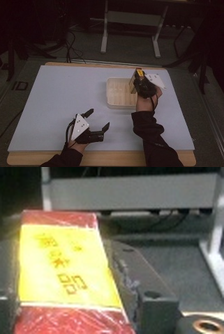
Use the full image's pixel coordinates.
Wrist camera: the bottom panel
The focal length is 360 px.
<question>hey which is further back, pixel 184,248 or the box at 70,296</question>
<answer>pixel 184,248</answer>
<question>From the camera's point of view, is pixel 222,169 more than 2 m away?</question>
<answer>nope</answer>
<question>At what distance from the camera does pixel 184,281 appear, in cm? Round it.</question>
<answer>approx. 179 cm</answer>
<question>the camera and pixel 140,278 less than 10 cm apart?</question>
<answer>yep</answer>
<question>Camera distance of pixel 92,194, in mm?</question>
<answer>approx. 1741 mm</answer>
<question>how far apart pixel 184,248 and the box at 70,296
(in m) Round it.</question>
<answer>approx. 2.03 m</answer>
